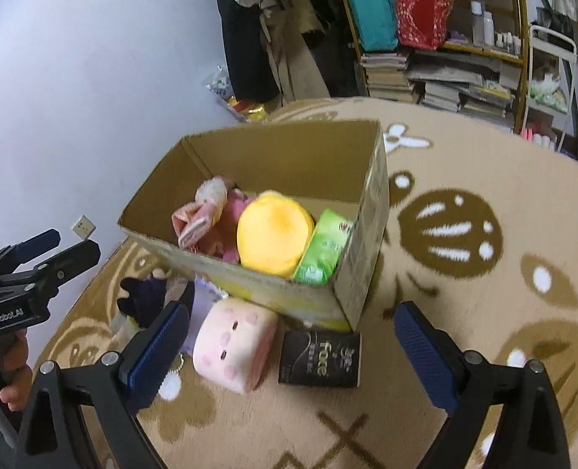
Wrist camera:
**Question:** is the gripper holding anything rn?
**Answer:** No, there's nothing between the gripper's fingers.

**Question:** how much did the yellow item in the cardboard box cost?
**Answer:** Can't tell from the photo.

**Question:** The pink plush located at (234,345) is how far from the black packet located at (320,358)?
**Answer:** 68 mm

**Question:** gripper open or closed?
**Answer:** The gripper is open, with its two jaws spread wide apart.

